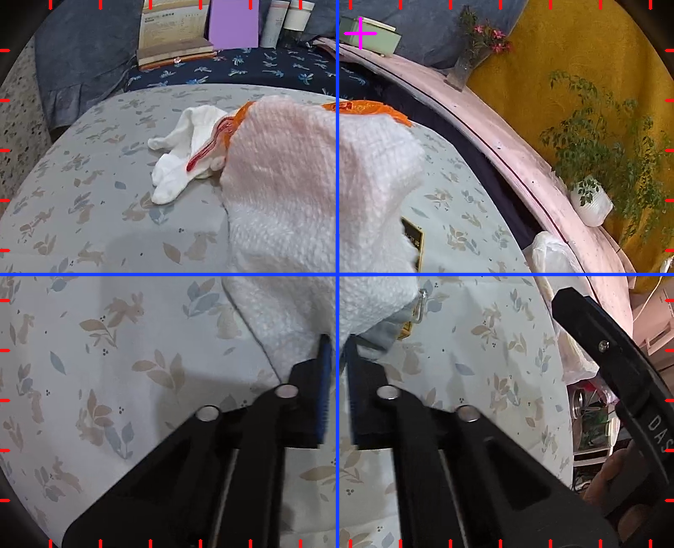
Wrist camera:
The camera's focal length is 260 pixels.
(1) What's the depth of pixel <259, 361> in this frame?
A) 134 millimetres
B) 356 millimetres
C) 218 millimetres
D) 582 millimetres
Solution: A)
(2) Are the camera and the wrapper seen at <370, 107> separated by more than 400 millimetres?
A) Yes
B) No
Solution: B)
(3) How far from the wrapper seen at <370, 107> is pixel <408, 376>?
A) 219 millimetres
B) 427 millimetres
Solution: A)
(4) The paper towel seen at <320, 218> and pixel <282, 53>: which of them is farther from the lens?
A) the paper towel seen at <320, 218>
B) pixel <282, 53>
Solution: B)
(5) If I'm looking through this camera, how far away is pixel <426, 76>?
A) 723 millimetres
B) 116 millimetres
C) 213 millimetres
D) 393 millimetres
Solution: A)
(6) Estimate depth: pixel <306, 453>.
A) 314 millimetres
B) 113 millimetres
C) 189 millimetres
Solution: B)
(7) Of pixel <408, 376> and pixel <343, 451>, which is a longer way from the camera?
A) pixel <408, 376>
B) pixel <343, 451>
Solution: A)
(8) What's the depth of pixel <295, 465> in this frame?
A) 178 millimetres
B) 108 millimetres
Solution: B)
